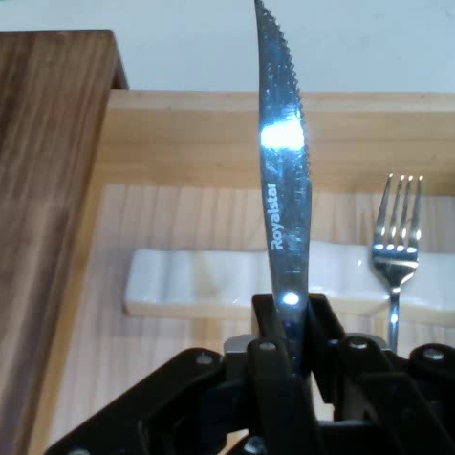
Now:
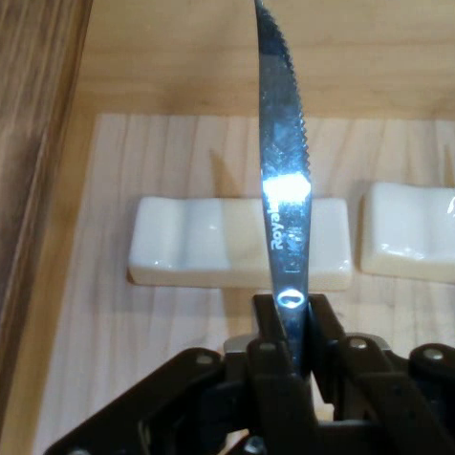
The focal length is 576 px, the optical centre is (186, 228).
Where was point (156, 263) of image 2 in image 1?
[145, 298]
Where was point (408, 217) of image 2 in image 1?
[330, 267]
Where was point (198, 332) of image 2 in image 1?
[176, 351]
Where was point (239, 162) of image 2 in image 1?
[210, 223]
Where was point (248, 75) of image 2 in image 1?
[215, 160]
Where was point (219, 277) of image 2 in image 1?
[192, 310]
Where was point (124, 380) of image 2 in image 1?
[120, 387]
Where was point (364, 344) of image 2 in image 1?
on the gripper
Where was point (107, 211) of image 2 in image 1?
[109, 259]
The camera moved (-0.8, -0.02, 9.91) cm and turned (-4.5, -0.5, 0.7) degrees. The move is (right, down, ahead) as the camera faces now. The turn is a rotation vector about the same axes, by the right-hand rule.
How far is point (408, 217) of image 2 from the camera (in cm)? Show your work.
In image 1: (330, 267)
Lens distortion: small
Without the rotation = (330, 267) rotated by (4.5, 0.5, -0.7) degrees = (335, 220)
Parallax in x = 335 - 408 = -73 px
Pixels from centre = 335 - 186 = 149 px
Depth = (focal length * move right - pixels from centre * move ahead) / parallax = (576 * (-0.8) - 149 * 9.91) / (-73) = (-460.8 - 1476.59) / (-73) = -1937.39 / (-73) = 26.5 cm
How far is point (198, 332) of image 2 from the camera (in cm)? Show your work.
In image 1: (176, 351)
Lens distortion: small
Without the rotation = (176, 351) rotated by (4.5, 0.5, -0.7) degrees = (182, 304)
Parallax in y = 304 - 332 = -28 px
Pixels from centre = 304 - 228 = 76 px
Depth = (focal length * move down - pixels from centre * move ahead) / parallax = (576 * (-0.02) - 76 * 9.91) / (-28) = (-11.52 - 753.16) / (-28) = -764.68 / (-28) = 27.3 cm
